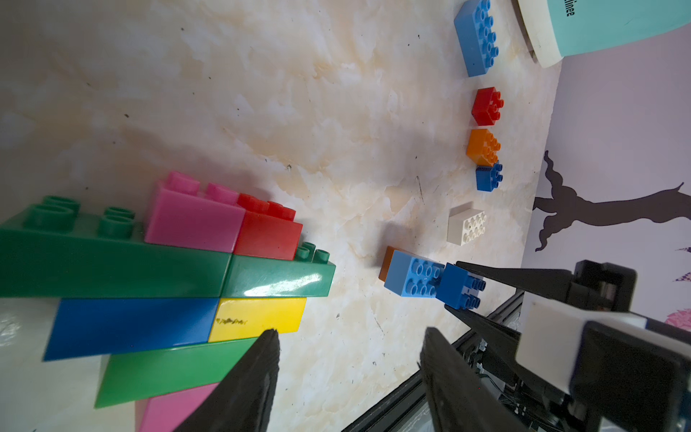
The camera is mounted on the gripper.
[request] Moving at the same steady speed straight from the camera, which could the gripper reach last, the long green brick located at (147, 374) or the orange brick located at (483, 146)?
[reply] the orange brick
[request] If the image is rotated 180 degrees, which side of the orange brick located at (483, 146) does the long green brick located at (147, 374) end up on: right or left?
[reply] right
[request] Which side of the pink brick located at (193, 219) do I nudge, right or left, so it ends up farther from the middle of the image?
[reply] right
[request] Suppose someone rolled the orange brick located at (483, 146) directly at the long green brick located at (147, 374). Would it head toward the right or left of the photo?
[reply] left
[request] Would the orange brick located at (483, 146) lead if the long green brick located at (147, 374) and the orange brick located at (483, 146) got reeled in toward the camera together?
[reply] no
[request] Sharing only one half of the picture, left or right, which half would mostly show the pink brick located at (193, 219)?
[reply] left
